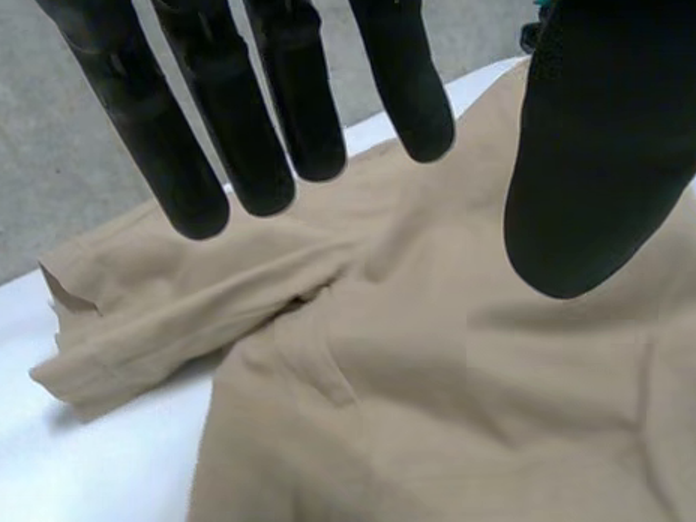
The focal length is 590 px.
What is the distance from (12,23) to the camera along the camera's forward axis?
590mm

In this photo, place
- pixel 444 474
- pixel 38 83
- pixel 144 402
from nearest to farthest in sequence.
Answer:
1. pixel 444 474
2. pixel 144 402
3. pixel 38 83

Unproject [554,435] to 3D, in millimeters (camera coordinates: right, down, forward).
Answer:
(95, 80, 267)

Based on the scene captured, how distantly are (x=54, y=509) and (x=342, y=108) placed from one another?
65.3 centimetres

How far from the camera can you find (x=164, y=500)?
0.930 feet

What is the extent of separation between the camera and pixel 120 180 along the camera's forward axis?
0.685 metres

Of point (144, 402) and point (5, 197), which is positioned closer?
point (144, 402)

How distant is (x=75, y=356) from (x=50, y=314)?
19.6cm

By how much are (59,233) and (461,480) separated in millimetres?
556

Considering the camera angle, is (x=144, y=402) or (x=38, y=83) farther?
(x=38, y=83)

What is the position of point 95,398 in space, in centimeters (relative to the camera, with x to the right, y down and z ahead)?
(-15.0, 8.2, 35.6)

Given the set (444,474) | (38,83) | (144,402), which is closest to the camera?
(444,474)

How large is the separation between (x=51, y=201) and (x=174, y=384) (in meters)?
0.382

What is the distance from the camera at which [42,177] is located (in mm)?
637

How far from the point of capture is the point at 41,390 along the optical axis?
0.402 metres

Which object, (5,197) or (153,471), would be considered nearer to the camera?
(153,471)

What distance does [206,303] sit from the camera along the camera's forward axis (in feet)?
1.219

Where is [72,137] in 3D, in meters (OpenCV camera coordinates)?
(-0.297, -0.134, 0.645)

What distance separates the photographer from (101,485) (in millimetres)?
304

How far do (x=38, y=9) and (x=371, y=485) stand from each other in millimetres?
584

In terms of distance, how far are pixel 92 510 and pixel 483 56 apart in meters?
0.900

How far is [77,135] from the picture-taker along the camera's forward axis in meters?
0.647

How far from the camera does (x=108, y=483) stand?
0.997ft
